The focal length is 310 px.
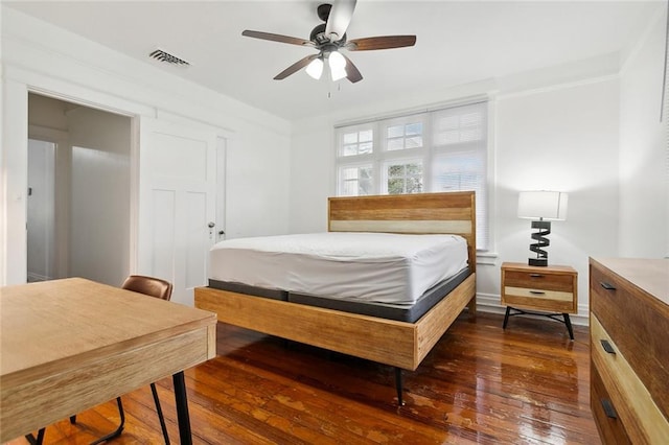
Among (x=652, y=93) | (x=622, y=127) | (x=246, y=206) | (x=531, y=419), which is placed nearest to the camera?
(x=531, y=419)

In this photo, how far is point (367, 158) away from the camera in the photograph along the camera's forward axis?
4.23 metres

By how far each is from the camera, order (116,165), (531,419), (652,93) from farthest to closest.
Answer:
(116,165) > (652,93) > (531,419)

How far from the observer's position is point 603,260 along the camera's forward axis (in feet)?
4.36

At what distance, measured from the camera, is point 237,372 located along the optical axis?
2.03 meters

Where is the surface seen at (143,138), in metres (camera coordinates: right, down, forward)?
(-1.85, -0.82, 2.99)

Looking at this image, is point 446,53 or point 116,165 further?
point 116,165

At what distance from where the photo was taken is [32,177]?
463 cm

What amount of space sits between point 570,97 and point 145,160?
421 cm

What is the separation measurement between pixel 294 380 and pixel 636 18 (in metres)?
3.59

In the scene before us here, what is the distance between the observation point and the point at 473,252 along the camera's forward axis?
323 centimetres

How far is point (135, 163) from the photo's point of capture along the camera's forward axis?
2.98 metres

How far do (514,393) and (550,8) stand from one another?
2630 mm

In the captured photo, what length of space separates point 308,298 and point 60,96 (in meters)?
2.63

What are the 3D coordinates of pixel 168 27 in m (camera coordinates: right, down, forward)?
(-1.33, -1.56, 2.47)

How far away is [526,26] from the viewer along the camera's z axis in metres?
2.45

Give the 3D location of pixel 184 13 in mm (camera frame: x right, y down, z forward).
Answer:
(-1115, -1558, 2293)

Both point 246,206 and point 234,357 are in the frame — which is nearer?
point 234,357

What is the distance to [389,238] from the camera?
9.22 ft

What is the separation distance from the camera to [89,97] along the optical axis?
105 inches

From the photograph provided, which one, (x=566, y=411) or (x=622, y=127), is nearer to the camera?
(x=566, y=411)

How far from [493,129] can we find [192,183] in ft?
11.0

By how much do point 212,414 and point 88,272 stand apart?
11.0 feet
